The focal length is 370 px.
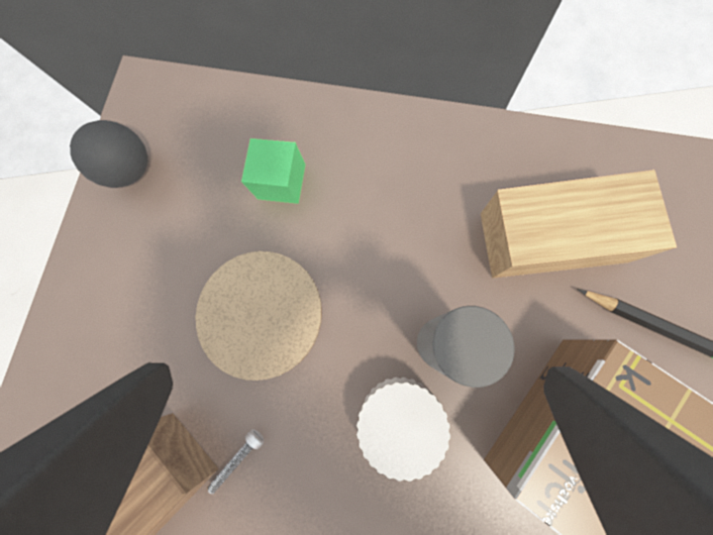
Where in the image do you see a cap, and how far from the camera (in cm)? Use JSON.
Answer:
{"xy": [403, 429], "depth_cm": 20.6}

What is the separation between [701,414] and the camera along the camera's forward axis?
0.564 ft

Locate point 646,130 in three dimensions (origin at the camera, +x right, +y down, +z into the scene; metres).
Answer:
(0.203, -0.096, 0.260)

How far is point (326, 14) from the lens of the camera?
0.577m

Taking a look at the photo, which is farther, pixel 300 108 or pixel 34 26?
pixel 34 26

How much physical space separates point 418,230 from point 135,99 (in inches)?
9.90

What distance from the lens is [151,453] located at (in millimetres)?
205

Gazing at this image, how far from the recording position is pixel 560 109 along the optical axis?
0.883 feet

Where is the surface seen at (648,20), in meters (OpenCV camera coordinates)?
(0.836, -0.708, 1.059)

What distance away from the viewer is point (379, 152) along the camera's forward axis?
27.3cm

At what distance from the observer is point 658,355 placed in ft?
0.759

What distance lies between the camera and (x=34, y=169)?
1131 millimetres

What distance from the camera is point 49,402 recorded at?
0.257 m

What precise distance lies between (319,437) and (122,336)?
15.6 cm

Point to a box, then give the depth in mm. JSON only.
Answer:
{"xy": [543, 450], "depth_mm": 177}

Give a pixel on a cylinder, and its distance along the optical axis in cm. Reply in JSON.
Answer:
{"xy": [467, 346], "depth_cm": 15.8}

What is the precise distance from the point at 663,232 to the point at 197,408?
303mm

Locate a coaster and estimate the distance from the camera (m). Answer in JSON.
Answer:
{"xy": [258, 315], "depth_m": 0.253}

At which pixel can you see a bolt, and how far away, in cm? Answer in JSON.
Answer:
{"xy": [251, 443], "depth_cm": 23.0}

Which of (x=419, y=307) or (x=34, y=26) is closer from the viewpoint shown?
(x=419, y=307)

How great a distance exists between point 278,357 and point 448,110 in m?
0.215

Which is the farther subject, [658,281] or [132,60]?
[132,60]

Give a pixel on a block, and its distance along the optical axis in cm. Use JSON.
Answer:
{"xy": [575, 224], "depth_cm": 21.0}
